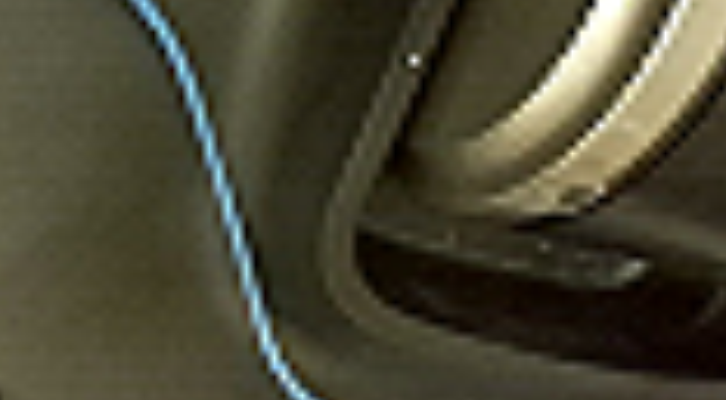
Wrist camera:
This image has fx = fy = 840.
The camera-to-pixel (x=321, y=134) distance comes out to 9.6 inches.
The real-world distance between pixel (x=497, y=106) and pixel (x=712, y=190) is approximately 2.2 inches.
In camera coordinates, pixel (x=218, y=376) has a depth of 10.6 inches.
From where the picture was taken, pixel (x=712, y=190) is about 8.6 inches away.
